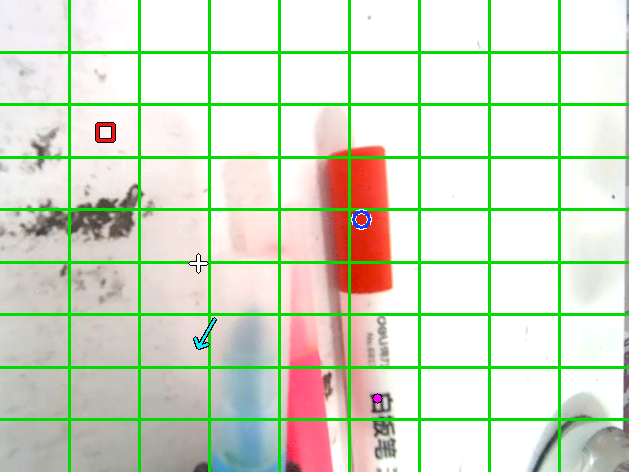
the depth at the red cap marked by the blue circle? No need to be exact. It's 11 cm away.
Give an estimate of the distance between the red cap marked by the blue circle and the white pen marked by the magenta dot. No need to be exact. Estimated: 5 cm.
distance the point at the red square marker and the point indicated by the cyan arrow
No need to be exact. Close to 5 cm.
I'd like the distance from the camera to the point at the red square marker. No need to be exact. I'd estimate 8 cm.
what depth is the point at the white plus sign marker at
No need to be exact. Somewhere near 9 cm.
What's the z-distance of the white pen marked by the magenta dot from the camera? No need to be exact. It's roughly 11 cm from the lens.
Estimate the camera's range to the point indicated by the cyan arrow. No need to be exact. Estimated at 9 cm.
